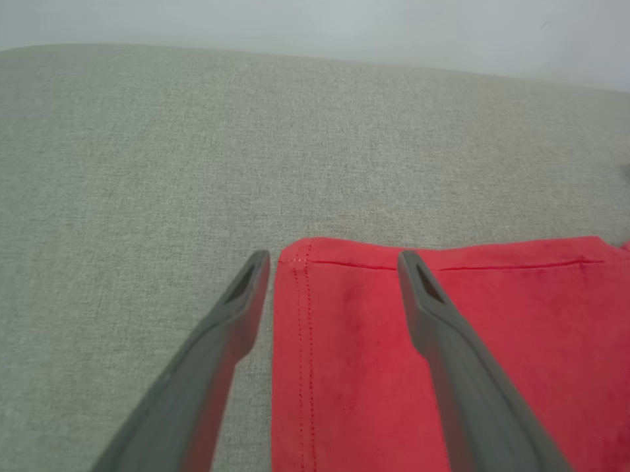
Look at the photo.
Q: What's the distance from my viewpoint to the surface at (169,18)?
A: ~38.5 cm
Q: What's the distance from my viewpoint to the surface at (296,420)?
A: ~13.6 cm
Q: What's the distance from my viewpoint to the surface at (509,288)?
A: ~16.7 cm
